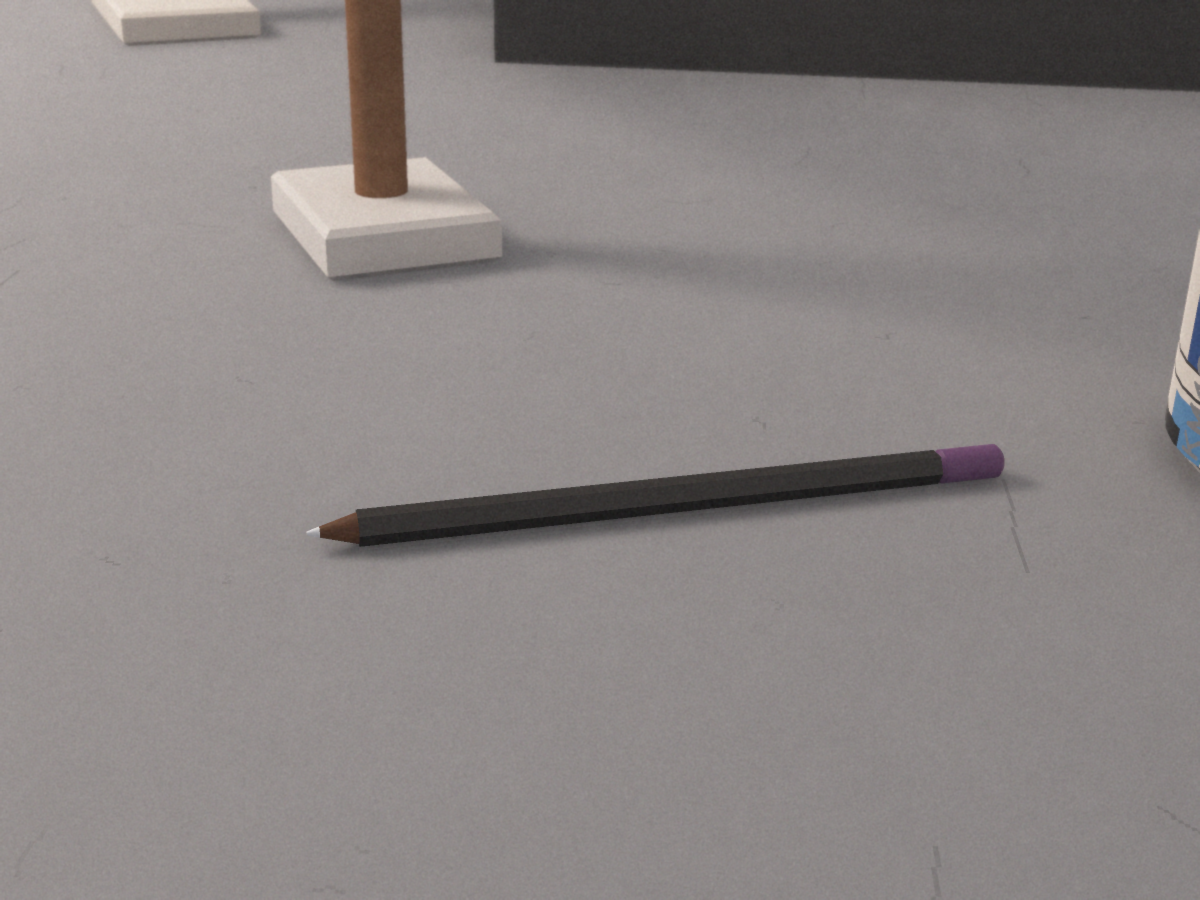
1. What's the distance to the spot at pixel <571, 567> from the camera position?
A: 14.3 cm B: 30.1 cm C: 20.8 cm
B: 30.1 cm
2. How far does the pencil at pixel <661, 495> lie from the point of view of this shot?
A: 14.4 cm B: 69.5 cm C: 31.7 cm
C: 31.7 cm
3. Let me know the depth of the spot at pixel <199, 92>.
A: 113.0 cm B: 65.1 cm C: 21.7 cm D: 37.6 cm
B: 65.1 cm
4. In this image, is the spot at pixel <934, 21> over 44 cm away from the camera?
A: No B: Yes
B: Yes
